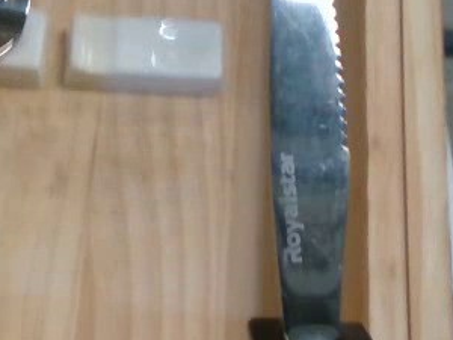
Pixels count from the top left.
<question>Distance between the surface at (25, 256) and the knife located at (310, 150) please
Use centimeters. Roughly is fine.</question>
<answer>About 25cm.</answer>
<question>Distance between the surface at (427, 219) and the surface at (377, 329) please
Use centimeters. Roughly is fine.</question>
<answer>About 5cm.</answer>
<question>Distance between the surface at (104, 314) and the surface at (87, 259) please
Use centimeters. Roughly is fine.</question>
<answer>About 3cm.</answer>
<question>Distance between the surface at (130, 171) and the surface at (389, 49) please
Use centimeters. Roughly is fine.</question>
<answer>About 13cm.</answer>
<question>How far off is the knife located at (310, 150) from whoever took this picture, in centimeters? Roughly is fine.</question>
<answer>18cm or so.</answer>
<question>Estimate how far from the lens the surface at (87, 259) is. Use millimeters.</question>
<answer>Estimated at 404mm.</answer>
